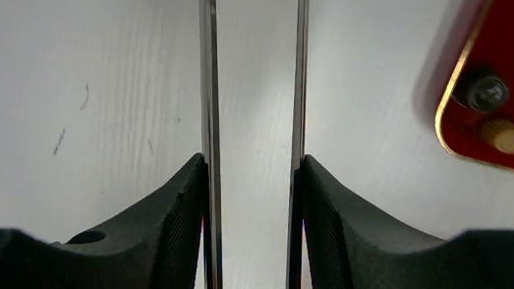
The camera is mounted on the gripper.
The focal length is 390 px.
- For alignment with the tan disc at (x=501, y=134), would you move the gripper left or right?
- The side of the gripper that the tan disc at (x=501, y=134) is on is the right.
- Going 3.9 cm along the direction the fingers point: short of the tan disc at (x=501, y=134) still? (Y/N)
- Y
